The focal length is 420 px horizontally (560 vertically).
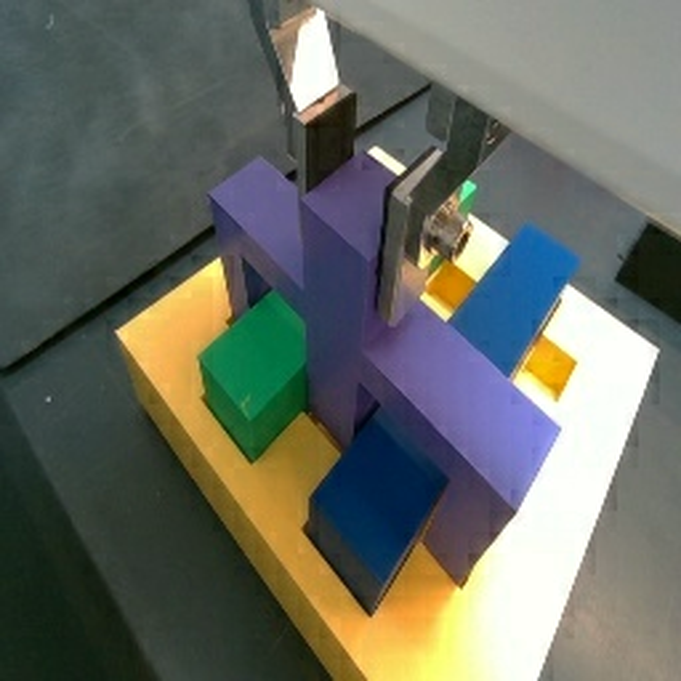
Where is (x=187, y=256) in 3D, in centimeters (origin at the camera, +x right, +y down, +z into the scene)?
(-11.9, -5.3, 34.2)

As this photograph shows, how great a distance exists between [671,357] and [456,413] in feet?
0.986

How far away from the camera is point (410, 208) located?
11.0 cm

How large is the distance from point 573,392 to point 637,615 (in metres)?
0.098

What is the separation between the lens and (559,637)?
8.63 inches

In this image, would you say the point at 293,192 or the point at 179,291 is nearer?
the point at 293,192

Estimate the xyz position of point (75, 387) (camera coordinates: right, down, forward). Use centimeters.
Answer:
(-16.8, 2.1, 27.0)

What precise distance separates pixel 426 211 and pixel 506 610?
0.134 metres

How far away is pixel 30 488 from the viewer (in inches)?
9.03

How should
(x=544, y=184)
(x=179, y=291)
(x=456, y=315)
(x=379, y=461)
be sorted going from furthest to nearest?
1. (x=544, y=184)
2. (x=179, y=291)
3. (x=456, y=315)
4. (x=379, y=461)

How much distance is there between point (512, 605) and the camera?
0.173 meters

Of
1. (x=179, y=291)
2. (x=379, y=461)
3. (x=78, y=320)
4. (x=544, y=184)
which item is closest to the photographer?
(x=379, y=461)

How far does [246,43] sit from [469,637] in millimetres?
378

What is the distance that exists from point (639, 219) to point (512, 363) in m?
0.340

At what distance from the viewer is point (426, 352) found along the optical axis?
15.1 centimetres

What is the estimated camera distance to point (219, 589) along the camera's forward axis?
0.706ft

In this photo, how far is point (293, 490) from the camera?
0.626 feet

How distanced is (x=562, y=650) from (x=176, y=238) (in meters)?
0.327

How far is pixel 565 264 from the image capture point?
0.247 m

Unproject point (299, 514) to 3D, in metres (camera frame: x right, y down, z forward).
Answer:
(-0.015, 0.057, 0.185)

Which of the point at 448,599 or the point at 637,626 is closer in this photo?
the point at 448,599

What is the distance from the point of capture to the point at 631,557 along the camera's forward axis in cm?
24.5

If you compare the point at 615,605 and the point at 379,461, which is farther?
the point at 615,605
